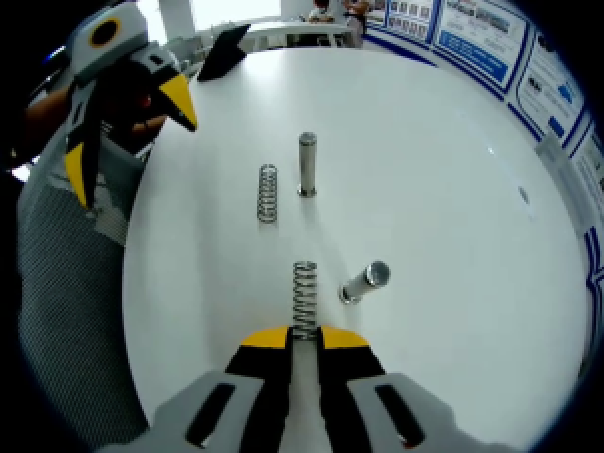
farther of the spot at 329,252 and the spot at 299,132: the spot at 299,132
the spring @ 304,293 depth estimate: 13 centimeters
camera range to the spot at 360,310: 13 centimeters
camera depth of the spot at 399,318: 12 centimeters
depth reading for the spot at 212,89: 29 centimeters
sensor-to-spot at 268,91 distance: 26 centimeters
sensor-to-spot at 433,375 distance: 10 centimeters
